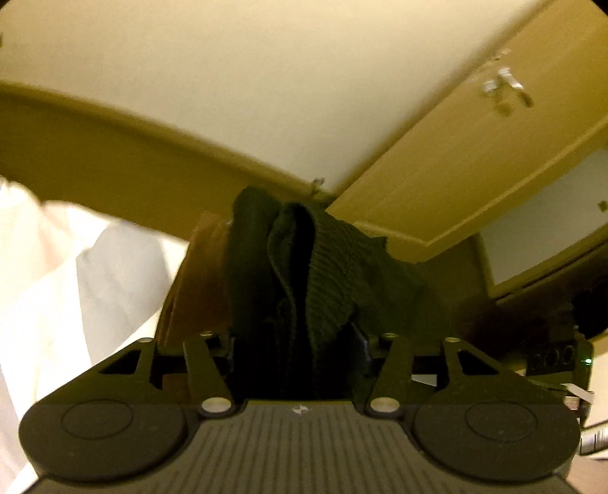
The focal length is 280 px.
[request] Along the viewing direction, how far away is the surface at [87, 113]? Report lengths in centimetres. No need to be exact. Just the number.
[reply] 93
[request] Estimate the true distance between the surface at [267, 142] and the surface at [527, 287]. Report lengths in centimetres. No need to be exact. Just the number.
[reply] 223
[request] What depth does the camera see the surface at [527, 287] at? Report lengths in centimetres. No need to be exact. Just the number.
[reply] 179
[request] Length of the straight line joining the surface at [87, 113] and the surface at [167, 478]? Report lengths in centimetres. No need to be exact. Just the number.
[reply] 151
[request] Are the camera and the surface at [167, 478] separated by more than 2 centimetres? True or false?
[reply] true
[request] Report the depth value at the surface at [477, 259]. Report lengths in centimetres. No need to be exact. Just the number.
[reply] 215
